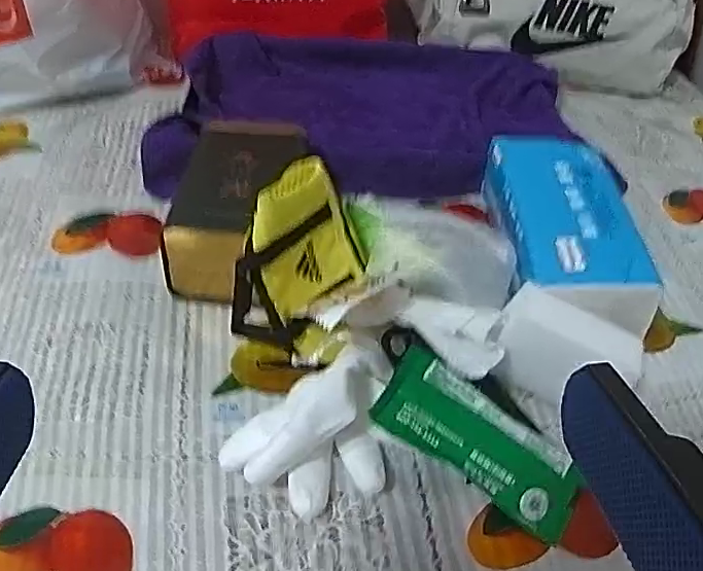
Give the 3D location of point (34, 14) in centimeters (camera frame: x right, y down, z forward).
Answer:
(-26.9, -22.3, 45.2)

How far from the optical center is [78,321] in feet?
1.230

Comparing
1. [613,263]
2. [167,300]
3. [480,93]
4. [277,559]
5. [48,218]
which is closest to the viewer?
[277,559]

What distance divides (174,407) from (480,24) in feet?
1.618

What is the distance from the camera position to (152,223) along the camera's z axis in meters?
0.444

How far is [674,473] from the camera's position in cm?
8.0

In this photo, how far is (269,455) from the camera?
0.290m

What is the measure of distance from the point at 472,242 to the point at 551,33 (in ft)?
1.192

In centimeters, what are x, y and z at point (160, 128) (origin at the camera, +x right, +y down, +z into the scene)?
(-14.5, -11.7, 45.2)

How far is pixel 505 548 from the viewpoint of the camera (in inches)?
11.53

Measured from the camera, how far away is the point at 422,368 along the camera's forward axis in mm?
337

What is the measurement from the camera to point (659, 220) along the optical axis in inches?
19.16

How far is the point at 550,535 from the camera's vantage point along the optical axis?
29.8cm

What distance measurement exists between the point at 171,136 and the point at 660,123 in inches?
19.73

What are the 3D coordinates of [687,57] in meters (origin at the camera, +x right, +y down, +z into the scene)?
(0.517, -0.322, 0.815)

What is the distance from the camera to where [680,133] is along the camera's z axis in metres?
0.603

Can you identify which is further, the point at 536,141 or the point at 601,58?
the point at 601,58

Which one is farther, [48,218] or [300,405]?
[48,218]

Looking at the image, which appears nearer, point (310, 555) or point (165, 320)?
point (310, 555)

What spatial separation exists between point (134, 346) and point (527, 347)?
0.227 m

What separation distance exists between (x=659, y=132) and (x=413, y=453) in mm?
464

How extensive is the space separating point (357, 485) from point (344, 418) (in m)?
0.040

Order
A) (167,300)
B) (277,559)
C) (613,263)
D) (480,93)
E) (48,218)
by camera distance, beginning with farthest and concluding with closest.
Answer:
(480,93) > (48,218) > (167,300) > (613,263) > (277,559)
